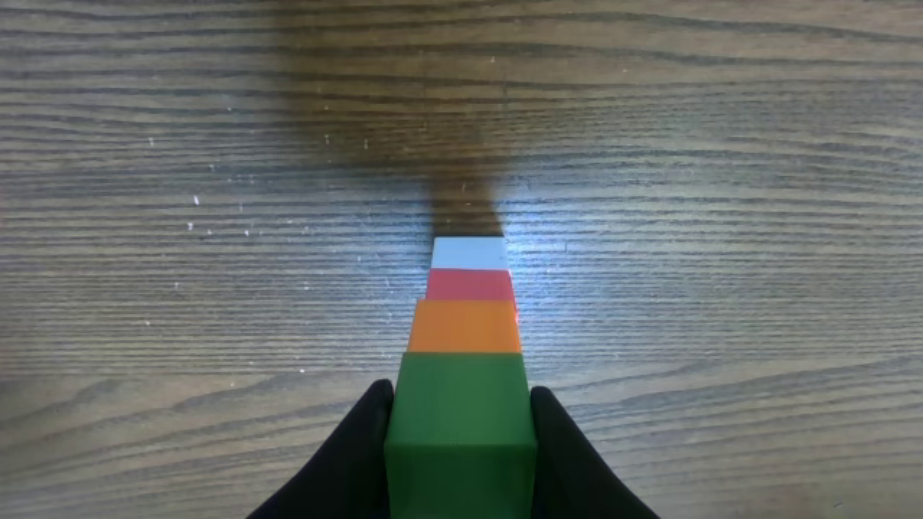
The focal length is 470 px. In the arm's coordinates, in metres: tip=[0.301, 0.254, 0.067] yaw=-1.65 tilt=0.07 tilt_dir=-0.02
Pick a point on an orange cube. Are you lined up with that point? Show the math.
Orange cube: at (465, 325)
Spot straight below the gripper: (464, 252)
Gap right in the picture ≈ 0.001 m
Gap up in the picture ≈ 0.012 m (measured parallel to the ground, though from here the point appears below the landing spot)
Picture right, in the arm's axes = (cos(yaw), sin(yaw)) = (cos(-1.65), sin(-1.65)) = (-0.079, -0.997)
Picture up, in the arm's axes = (-sin(yaw), cos(yaw)) = (0.997, -0.079)
Move = gap right × picture right + gap up × picture up = 0.001 × (-0.079, -0.997) + 0.012 × (0.997, -0.079) = (0.012, -0.002) m
Target = tip + move = (0.301, 0.254) + (0.012, -0.002) = (0.313, 0.252) m
Length of the move = √(0.012² + (-0.002)²) = 0.012 m
Lined up (within 0.02 m)? 0.012 < 0.02, so yes
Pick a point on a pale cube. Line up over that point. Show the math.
Pale cube: at (472, 253)
Spot straight below the gripper: (464, 252)
Gap right in the picture ≈ 0.003 m
Gap up in the picture ≈ 0.006 m
Picture right, in the arm's axes = (cos(yaw), sin(yaw)) = (cos(-1.65), sin(-1.65)) = (-0.079, -0.997)
Picture up, in the arm's axes = (-sin(yaw), cos(yaw)) = (0.997, -0.079)
Move = gap right × picture right + gap up × picture up = 0.003 × (-0.079, -0.997) + 0.006 × (0.997, -0.079) = (0.006, -0.003) m
Target = tip + move = (0.301, 0.254) + (0.006, -0.003) = (0.307, 0.251) m
Length of the move = √(0.006² + (-0.003)²) = 0.007 m
Lined up before the move (within 0.02 m)? 0.007 < 0.02, so yes
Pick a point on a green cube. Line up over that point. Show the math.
Green cube: at (460, 397)
Spot straight below the gripper: (464, 252)
Gap right in the picture ≈ 0.000 m
Gap up in the picture ≈ 0.011 m (measured parallel to the ground, though from here the point appears below the landing spot)
Picture right, in the arm's axes = (cos(yaw), sin(yaw)) = (cos(-1.65), sin(-1.65)) = (-0.079, -0.997)
Picture up, in the arm's axes = (-sin(yaw), cos(yaw)) = (0.997, -0.079)
Move = gap right × picture right + gap up × picture up = 0.000 × (-0.079, -0.997) + 0.011 × (0.997, -0.079) = (0.011, -0.001) m
Target = tip + move = (0.301, 0.254) + (0.011, -0.001) = (0.312, 0.253) m
Length of the move = √(0.011² + (-0.001)²) = 0.011 m
Lined up before the move (within 0.02 m)? 0.011 < 0.02, so yes
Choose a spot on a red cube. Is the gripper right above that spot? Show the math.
Red cube: at (469, 283)
Spot straight below the gripper: (464, 252)
Gap right in the picture ≈ 0.002 m
Gap up in the picture ≈ 0.009 m (measured parallel to the ground, though from here the point appears below the landing spot)
Picture right, in the arm's axes = (cos(yaw), sin(yaw)) = (cos(-1.65), sin(-1.65)) = (-0.079, -0.997)
Picture up, in the arm's axes = (-sin(yaw), cos(yaw)) = (0.997, -0.079)
Move = gap right × picture right + gap up × picture up = 0.002 × (-0.079, -0.997) + 0.009 × (0.997, -0.079) = (0.009, -0.003) m
Target = tip + move = (0.301, 0.254) + (0.009, -0.003) = (0.310, 0.251) m
Length of the move = √(0.009² + (-0.003)²) = 0.009 m
Lined up (within 0.02 m)? 0.009 < 0.02, so yes
